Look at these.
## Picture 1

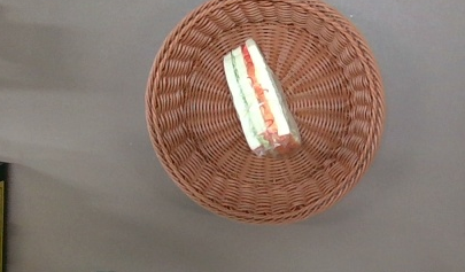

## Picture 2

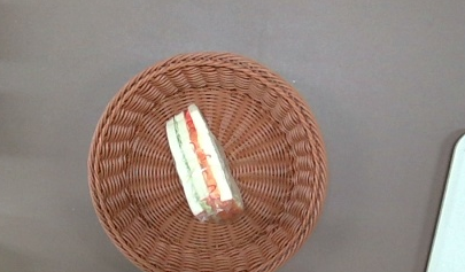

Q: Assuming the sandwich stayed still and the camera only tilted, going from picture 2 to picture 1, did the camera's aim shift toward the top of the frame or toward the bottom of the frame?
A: toward the bottom of the frame
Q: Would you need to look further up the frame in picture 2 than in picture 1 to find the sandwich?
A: no
